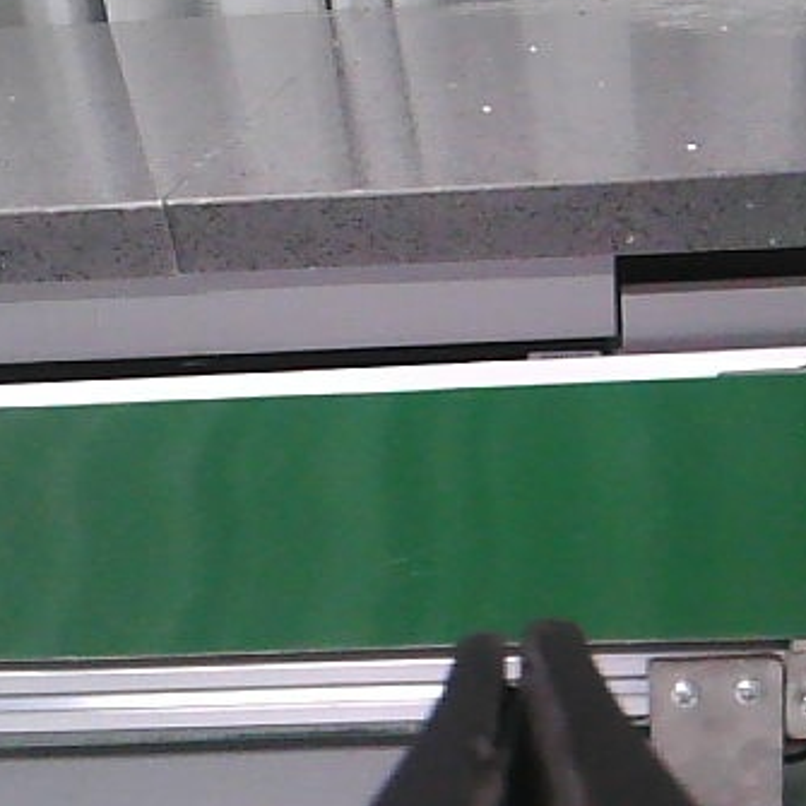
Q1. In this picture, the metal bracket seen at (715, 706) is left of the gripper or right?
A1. Right

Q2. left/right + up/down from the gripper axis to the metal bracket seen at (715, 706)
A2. 4.8 cm to the right, 10.5 cm down

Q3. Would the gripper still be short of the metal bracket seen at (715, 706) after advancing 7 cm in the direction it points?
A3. Yes

